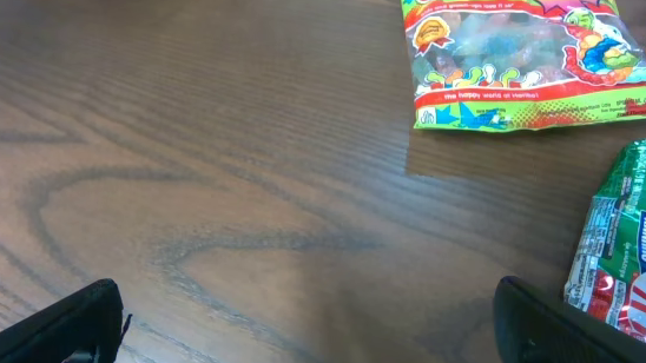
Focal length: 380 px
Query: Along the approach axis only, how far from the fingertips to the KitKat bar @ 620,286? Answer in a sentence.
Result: To be level with the KitKat bar @ 620,286, the gripper must still advance 50 mm.
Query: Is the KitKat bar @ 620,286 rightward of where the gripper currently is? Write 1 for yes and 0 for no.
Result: 1
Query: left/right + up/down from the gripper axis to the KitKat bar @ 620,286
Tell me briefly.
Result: Go 130 mm right and 37 mm down.
